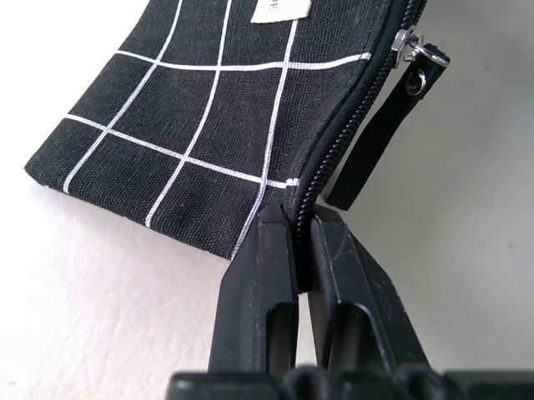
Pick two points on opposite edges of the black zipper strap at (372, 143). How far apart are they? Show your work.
Actual span ~ 5.7 cm
Opposite edges: (331, 204), (431, 60)
Span in the image = sqrt((431 - 331)**2 + (204 - 60)**2) = 175 px
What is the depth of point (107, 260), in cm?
13.8
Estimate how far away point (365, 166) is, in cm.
11.1
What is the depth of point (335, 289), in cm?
6.3
